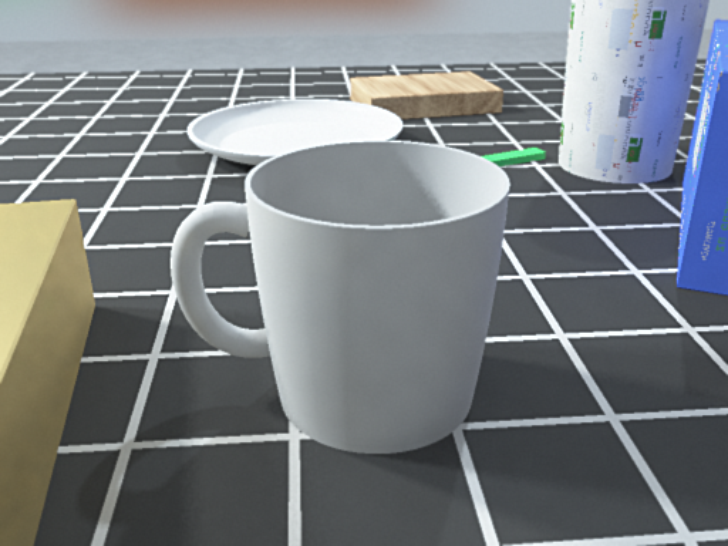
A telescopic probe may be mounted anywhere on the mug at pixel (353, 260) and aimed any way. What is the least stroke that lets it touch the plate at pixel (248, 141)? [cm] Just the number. 20
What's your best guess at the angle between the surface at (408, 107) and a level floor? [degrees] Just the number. 90
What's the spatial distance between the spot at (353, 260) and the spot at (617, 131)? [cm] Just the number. 31
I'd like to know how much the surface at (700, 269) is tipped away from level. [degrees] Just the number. 90
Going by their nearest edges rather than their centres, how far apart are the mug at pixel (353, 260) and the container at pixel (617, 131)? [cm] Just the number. 23
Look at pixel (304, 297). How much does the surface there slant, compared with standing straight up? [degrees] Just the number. 4
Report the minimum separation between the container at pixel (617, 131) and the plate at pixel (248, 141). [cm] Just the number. 11
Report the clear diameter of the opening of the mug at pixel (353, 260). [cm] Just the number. 8
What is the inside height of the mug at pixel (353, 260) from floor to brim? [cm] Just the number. 8
